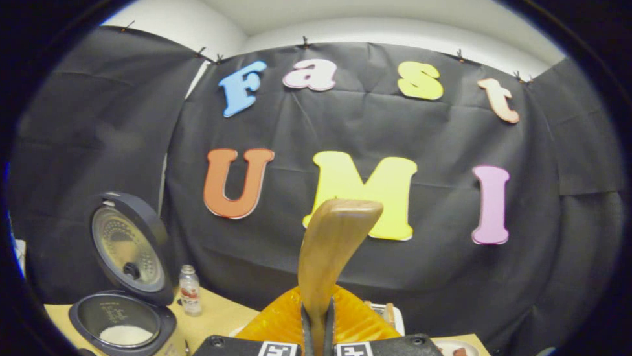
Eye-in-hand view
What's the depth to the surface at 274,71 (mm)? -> about 892 mm
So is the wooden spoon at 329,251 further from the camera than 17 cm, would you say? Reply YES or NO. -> NO
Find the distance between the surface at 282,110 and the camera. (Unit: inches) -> about 31.8 in
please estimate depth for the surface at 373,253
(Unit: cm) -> about 57.9 cm
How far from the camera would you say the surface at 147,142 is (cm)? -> about 71.6 cm
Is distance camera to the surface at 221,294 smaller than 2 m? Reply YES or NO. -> YES
